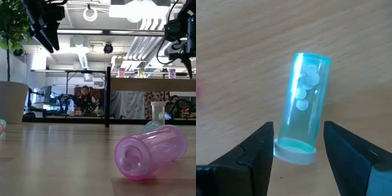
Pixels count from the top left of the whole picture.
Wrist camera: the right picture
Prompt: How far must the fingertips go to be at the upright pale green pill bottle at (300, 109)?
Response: 12 millimeters

